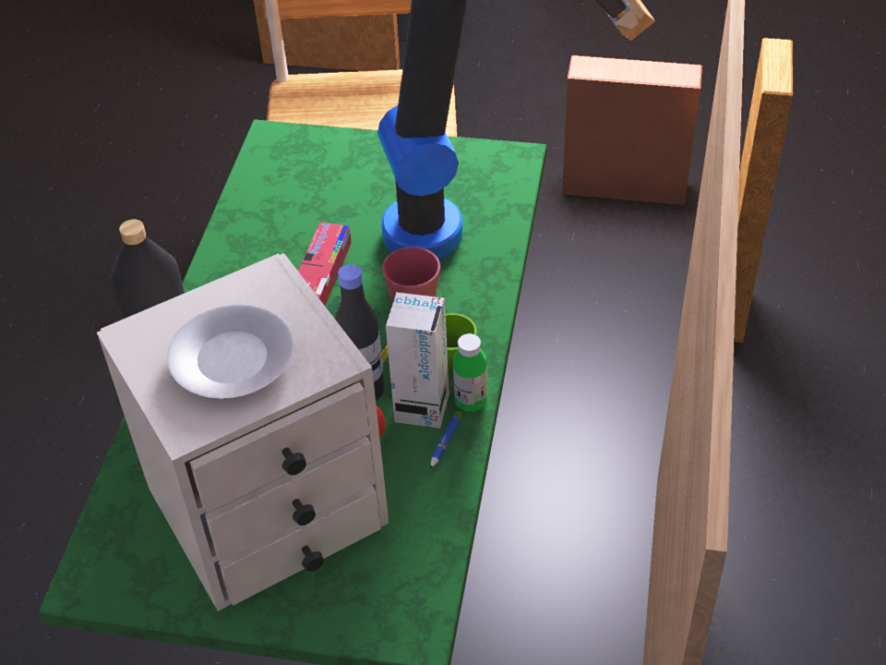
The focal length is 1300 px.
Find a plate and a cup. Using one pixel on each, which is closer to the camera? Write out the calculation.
Plate: pixel (230, 351), depth: about 148.6 cm
Cup: pixel (412, 272), depth: about 194.2 cm
Depths: 148.6 < 194.2
Closer to the camera: plate
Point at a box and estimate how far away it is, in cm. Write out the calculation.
Location: (418, 359)
Edges: (389, 361), (447, 359)
Apparent size = sqrt((447 - 389)^2 + (361 - 359)^2) = 58 px
Actual size: about 7.9 cm
Distance = focal length * actual size / apparent size = 1300 * 7.9 / 58 = 177.1 cm
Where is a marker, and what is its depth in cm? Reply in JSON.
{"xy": [446, 438], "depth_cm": 176.9}
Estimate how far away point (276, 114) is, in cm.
303.3
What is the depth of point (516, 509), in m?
2.810
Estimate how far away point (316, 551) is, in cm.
158.6
